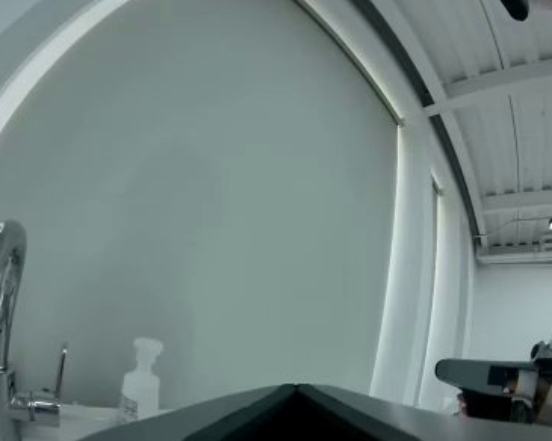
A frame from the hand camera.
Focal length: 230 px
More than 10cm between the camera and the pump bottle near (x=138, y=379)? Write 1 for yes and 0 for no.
1
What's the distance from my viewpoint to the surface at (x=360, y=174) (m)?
1.049m
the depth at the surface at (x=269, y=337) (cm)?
57.8cm
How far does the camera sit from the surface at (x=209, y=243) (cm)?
53.6cm
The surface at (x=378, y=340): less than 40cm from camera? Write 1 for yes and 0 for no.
0
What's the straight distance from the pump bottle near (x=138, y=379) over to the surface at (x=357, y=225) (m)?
0.921m
